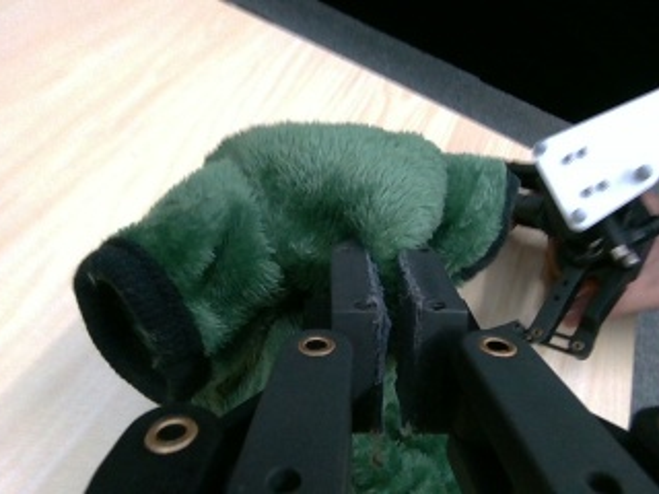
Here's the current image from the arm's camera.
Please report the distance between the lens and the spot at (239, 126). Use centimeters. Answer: Somewhere near 36.5 centimetres.
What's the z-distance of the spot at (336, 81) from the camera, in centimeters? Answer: 41.9 centimetres, roughly.
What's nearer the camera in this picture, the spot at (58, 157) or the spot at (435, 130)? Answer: The spot at (58, 157) is closer.
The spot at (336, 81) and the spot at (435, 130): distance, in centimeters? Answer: Somewhere around 10.4 centimetres.
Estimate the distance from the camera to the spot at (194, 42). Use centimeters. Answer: It's roughly 40.9 centimetres from the lens.
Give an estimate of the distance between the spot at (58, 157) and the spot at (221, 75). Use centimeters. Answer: Around 15.1 centimetres.
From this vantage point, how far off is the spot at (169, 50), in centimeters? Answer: About 39.6 centimetres from the camera.
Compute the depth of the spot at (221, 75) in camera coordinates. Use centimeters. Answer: I'd estimate 39.2 centimetres.
